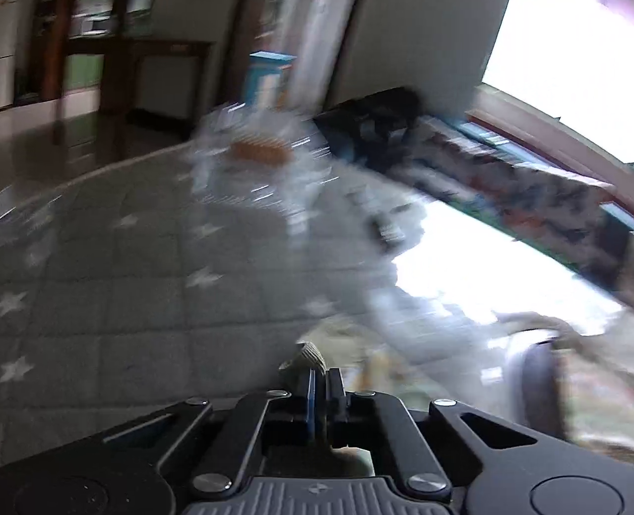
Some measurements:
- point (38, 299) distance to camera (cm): 20
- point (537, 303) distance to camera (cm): 38
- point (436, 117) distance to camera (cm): 185
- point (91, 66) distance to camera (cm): 291
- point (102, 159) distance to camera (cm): 206
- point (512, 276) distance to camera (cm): 42
